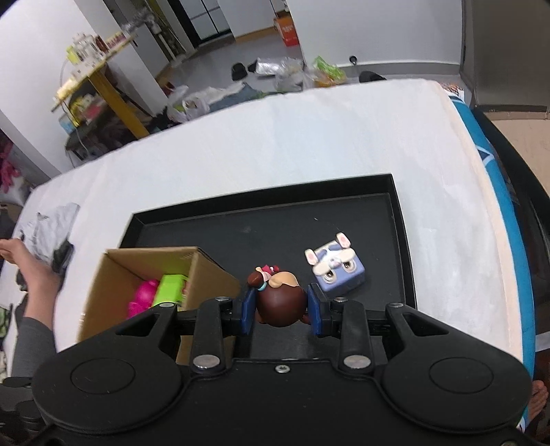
### The point at x=252, y=250 and the yellow-legged table @ x=102, y=79: which is further from the camera? Reply in plain English.
Measured from the camera, the farther of the point at x=252, y=250 and the yellow-legged table @ x=102, y=79 is the yellow-legged table @ x=102, y=79.

### Distance from the green packet @ x=327, y=69 to the yellow-legged table @ x=102, y=79 in centimetres? Reply in plain English.
Measured point to point, the yellow-legged table @ x=102, y=79 and the green packet @ x=327, y=69 are 114 cm apart.

### camera to the green packet @ x=327, y=69 distance pls
Use centimetres. Reply in plain English.
Looking through the camera, the green packet @ x=327, y=69 is about 110 cm away.

### What's the depth of the orange box @ x=287, y=33 in this frame in centimetres? Reply in plain English.
The orange box @ x=287, y=33 sits 159 cm from the camera.

### How far off is the point at x=191, y=107 from whoever took this picture in centimetres? Reply in plain English.
The estimated depth of the point at x=191, y=107 from the camera is 130 cm.

### Relative to the camera, is the point at x=165, y=331 nearer than the point at x=265, y=159?
yes

### Please tell me the depth of the white bed @ x=309, y=144 as seen from the camera. Use centimetres. Reply in plain English.
Measured from the camera, the white bed @ x=309, y=144 is 39 cm away.

